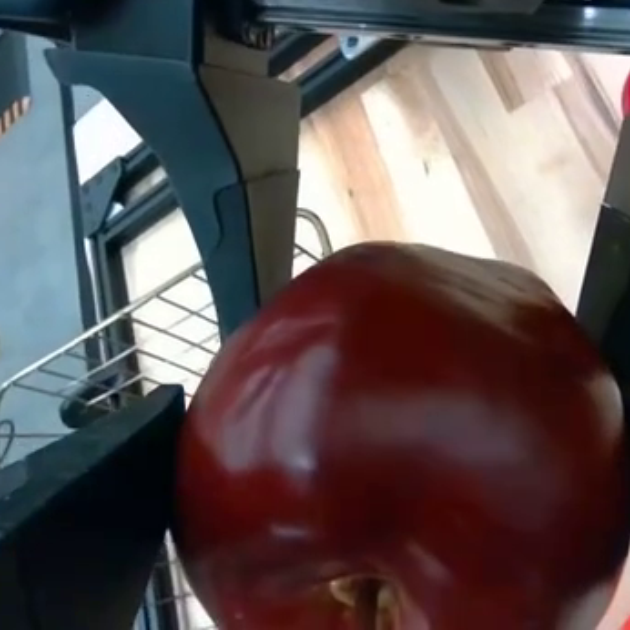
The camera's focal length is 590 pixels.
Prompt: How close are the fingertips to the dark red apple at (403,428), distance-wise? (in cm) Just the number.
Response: 3.7

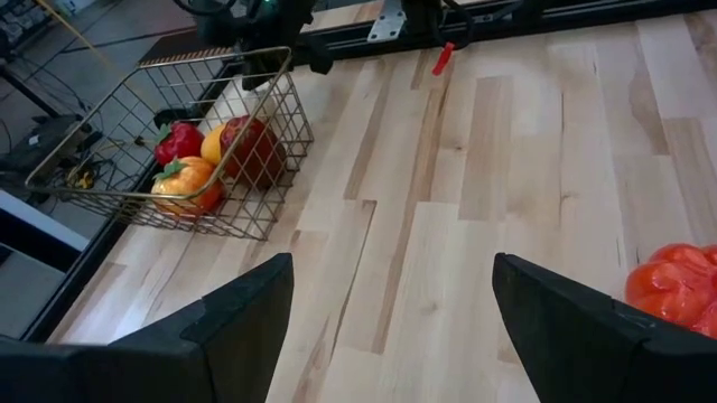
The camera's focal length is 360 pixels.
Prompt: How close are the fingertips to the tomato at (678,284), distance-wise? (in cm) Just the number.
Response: 20.8

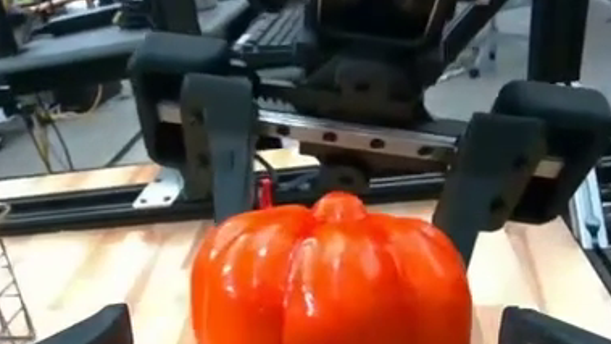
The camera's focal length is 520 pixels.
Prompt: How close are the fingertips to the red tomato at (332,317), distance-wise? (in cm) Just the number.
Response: 1.1

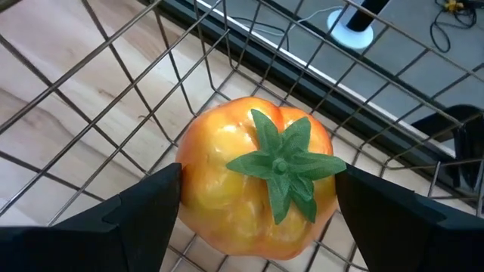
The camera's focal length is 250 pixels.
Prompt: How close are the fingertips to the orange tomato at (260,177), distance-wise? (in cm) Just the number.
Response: 1.5

